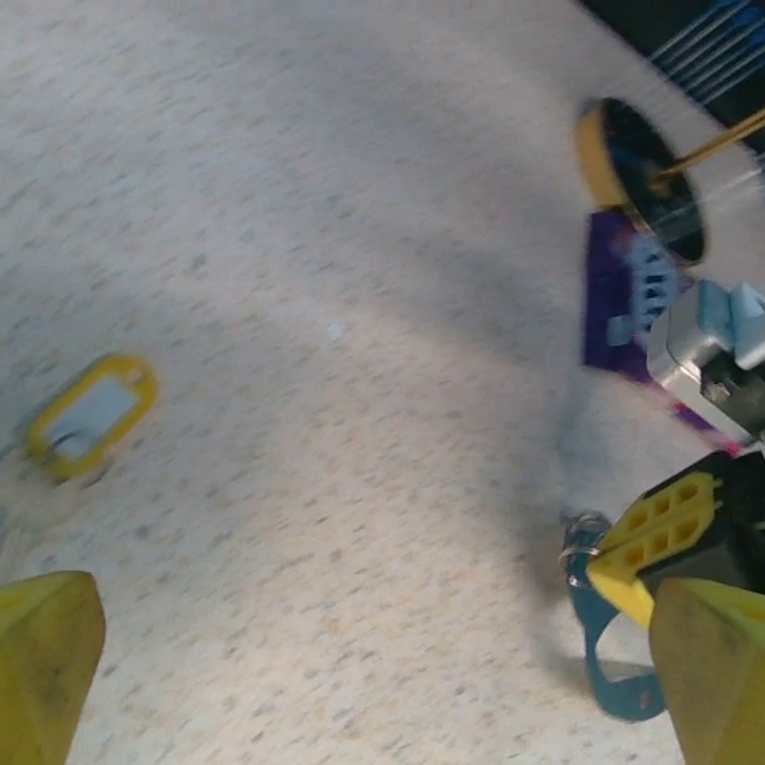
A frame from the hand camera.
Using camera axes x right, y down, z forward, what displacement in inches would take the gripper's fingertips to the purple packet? 6.9, -3.3, 12.2
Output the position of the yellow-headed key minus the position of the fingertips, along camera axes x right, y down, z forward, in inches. -3.5, -0.9, 4.1
